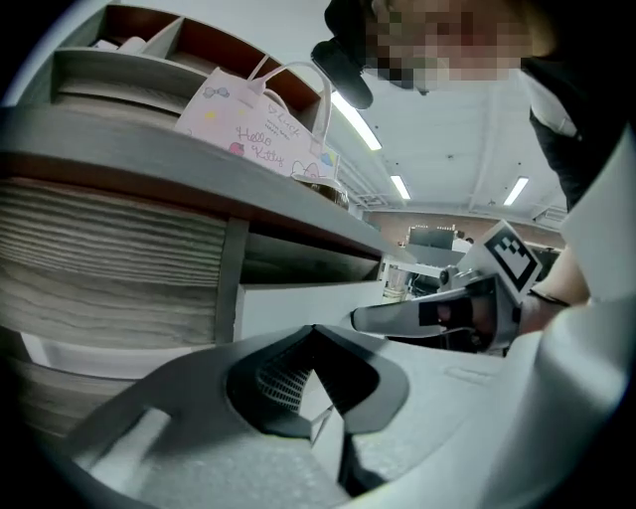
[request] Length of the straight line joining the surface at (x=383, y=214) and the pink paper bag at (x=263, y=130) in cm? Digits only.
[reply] 542.3
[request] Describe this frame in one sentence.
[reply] A fisheye view from a gripper camera shows a gray wood-grain shelving unit with a pink bag on it, a person leaning in at the top right, and a room with ceiling lights behind.
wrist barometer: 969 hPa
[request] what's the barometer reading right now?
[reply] The wrist barometer reads 969 hPa.
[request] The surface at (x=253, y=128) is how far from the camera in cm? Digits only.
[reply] 20.0
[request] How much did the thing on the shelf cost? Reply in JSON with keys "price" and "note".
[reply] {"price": null, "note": "can't tell the price from the photo"}
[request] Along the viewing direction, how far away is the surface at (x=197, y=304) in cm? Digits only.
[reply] 6.3
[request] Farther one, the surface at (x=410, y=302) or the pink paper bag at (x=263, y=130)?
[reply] pink paper bag at (x=263, y=130)
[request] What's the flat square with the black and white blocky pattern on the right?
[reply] It's a fiducial marker tag, the kind used for visual tracking.
